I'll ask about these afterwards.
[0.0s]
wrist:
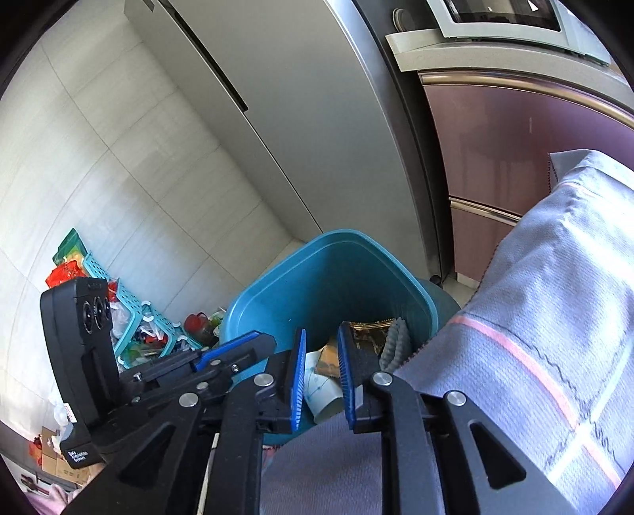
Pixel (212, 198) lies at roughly 1097mm from the camera.
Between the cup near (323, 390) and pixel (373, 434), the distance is 163mm.
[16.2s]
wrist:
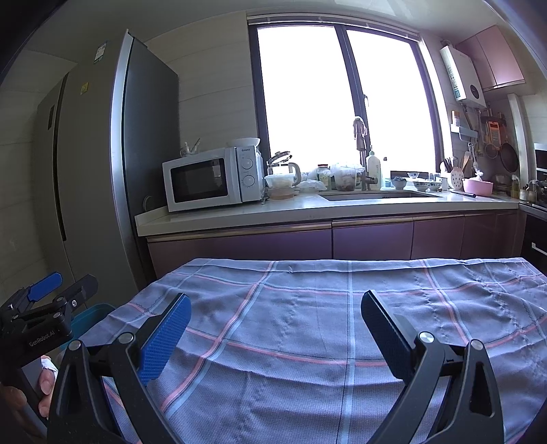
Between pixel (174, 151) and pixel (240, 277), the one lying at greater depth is pixel (174, 151).
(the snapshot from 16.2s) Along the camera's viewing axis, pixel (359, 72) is 1081mm out.
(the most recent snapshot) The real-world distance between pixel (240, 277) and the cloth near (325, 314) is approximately 202mm.
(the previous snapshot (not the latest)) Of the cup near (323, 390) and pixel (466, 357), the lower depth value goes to pixel (466, 357).
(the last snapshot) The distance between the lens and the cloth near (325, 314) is 289mm.
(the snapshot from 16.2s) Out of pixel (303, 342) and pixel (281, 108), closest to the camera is pixel (303, 342).
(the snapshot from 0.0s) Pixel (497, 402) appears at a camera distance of 70mm.
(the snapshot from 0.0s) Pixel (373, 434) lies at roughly 91mm from the camera.
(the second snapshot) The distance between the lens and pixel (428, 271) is 330mm.
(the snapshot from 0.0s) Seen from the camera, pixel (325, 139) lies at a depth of 540mm.
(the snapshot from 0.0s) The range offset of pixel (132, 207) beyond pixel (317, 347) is 490mm.
